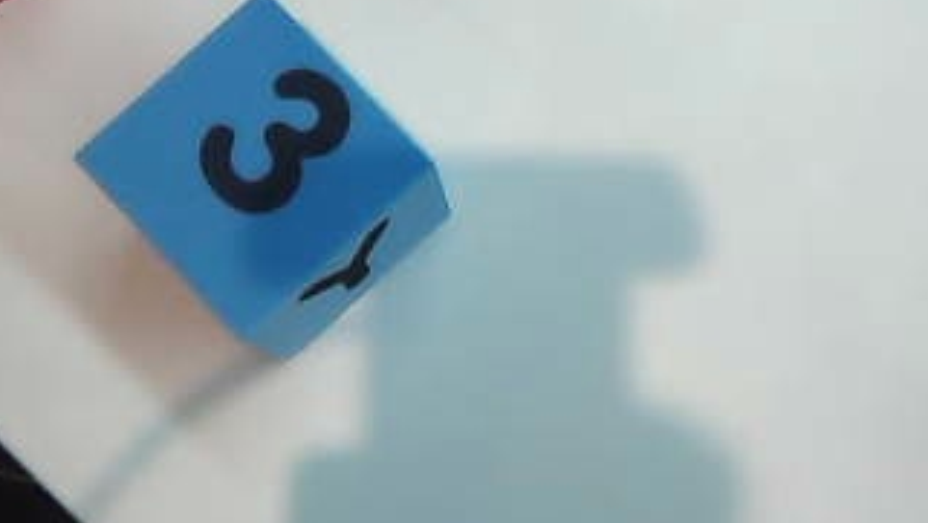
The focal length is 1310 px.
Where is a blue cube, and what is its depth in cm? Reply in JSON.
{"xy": [276, 186], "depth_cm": 25.0}
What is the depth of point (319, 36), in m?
0.307
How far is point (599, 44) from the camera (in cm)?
30.0
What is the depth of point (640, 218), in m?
0.293
